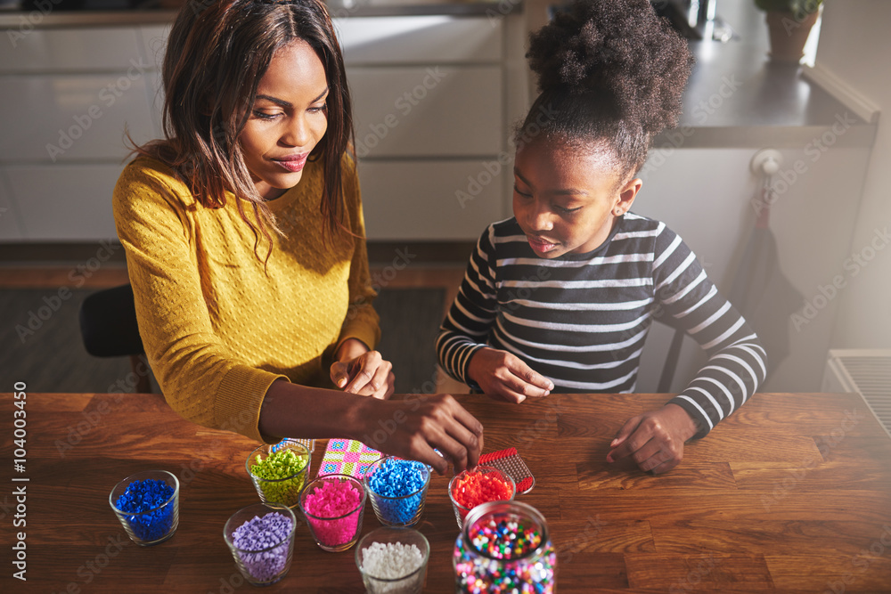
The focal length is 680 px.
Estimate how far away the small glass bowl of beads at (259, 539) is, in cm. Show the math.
Edges: (259, 503), (259, 585)
Physical span ≈ 9.8 cm
Span in the image = 585 − 503 = 82 px
Depth = focal length × physical span / span in the image = 680 × 9.8 / 82 = 81.3 cm
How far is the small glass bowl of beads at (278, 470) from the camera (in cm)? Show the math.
Edges: (285, 441), (285, 505)
Physical span ≈ 9.0 cm
Span in the image = 505 − 441 = 64 px
Depth = focal length × physical span / span in the image = 680 × 9.0 / 64 = 95.6 cm
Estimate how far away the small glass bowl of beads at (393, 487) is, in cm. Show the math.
Edges: (395, 457), (395, 526)
Physical span ≈ 9.0 cm
Span in the image = 526 − 457 = 69 px
Depth = focal length × physical span / span in the image = 680 × 9.0 / 69 = 88.7 cm
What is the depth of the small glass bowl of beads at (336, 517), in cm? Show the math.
Edges: (332, 474), (332, 551)
Physical span ≈ 9.8 cm
Span in the image = 551 − 474 = 77 px
Depth = focal length × physical span / span in the image = 680 × 9.8 / 77 = 86.5 cm
